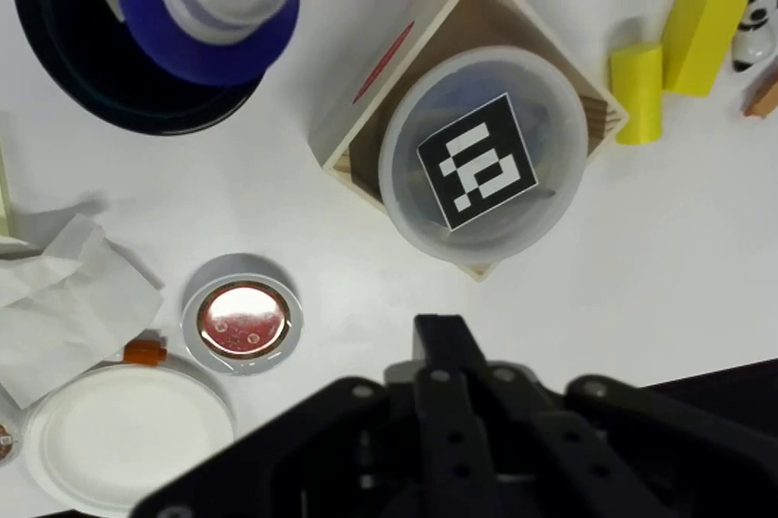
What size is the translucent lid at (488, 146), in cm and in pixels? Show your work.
Physical size ≈ 11.8 cm
Edges: (425, 251), (541, 59)
Size in pixels = √((541 − 425)² + (251 − 59)²) = 224 px
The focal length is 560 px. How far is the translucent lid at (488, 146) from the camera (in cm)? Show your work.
Depth = focal length × physical size ÷ size in pixels = 560 × 11.8 ÷ 224 = 29.5 cm
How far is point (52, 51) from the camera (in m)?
0.232
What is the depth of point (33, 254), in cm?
34.6
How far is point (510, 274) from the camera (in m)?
0.444
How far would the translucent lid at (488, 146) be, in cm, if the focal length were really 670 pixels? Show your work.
Depth = focal length × physical size ÷ size in pixels = 670 × 11.8 ÷ 224 = 35.3 cm
